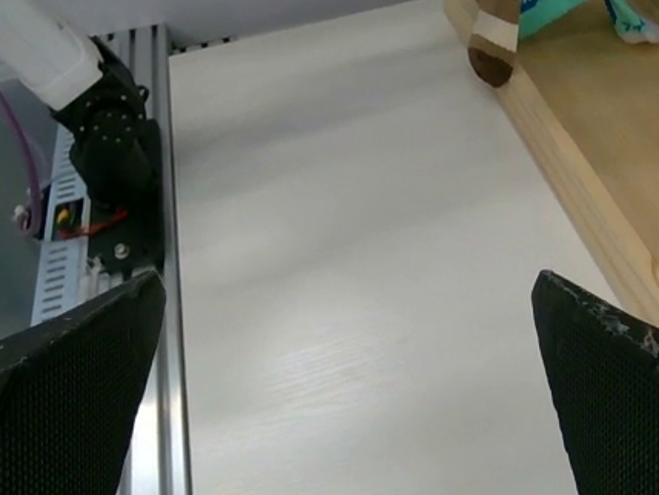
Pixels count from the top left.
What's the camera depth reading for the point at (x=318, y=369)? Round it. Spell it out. Forty-eight centimetres.
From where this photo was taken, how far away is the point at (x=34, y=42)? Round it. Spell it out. Forty-five centimetres.
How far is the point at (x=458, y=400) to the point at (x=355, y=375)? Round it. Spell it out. Eight centimetres.
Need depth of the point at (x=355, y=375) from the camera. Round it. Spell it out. Forty-seven centimetres.
